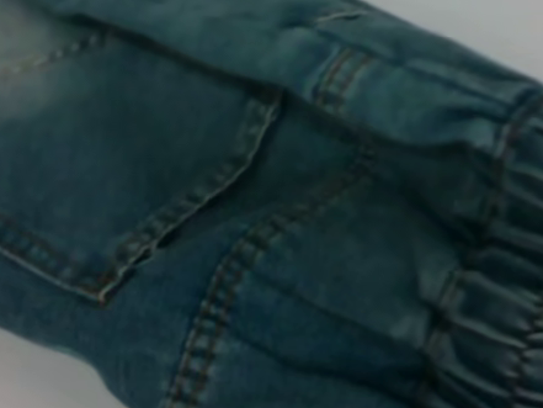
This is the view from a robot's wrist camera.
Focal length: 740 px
The distance between the camera and the point at (490, 12) comes out to 30 centimeters.
Measured from the camera, the point at (461, 42) is 30 centimeters away.
The z-distance from the camera to the point at (5, 345) is 28 centimeters.
The estimated depth of the point at (489, 43) from the camera is 30 centimeters.
The point at (527, 54) is at a depth of 29 centimeters.
The photo places the point at (382, 0) at a depth of 32 centimeters.
The point at (400, 16) has a depth from the camera of 31 centimeters.
